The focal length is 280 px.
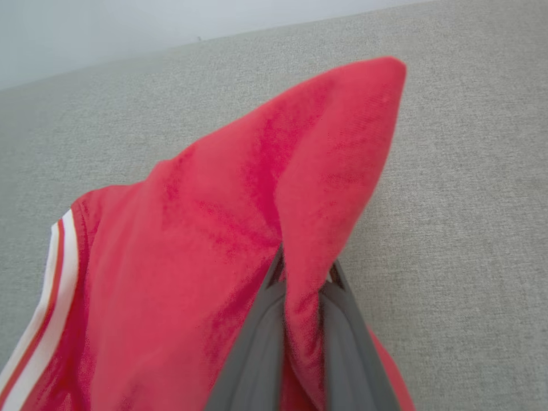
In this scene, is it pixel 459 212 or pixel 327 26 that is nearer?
pixel 459 212

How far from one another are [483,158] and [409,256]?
87 millimetres

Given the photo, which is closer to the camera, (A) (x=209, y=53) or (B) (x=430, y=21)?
(B) (x=430, y=21)

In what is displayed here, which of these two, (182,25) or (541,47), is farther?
(182,25)

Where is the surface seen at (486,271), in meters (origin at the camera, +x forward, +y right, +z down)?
(0.148, 0.122, 0.038)

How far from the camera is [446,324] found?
14.3 cm

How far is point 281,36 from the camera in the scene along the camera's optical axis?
0.884 ft

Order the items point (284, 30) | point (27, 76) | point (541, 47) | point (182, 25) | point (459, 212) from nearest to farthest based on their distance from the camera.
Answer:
point (459, 212)
point (541, 47)
point (284, 30)
point (182, 25)
point (27, 76)

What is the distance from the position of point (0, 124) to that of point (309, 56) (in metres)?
0.38

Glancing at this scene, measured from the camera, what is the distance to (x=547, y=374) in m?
0.12

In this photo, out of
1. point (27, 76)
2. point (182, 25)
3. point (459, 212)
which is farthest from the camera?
point (27, 76)

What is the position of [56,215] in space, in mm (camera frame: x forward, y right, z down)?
(248, -178, 8)

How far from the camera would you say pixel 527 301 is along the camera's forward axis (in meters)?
0.14

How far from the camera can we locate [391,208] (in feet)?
0.57

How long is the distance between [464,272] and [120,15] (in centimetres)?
62.9

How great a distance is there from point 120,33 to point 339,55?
1.591 ft

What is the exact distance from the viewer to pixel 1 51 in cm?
58.8

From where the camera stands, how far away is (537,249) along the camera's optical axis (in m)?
0.14

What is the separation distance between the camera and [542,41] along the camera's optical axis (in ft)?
0.64

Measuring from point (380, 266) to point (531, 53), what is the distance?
214 millimetres

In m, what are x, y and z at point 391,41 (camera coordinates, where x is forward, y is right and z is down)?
(0.226, 0.100, -0.140)

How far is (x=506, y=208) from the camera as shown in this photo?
15.8 cm

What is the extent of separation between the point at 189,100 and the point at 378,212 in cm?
19.5
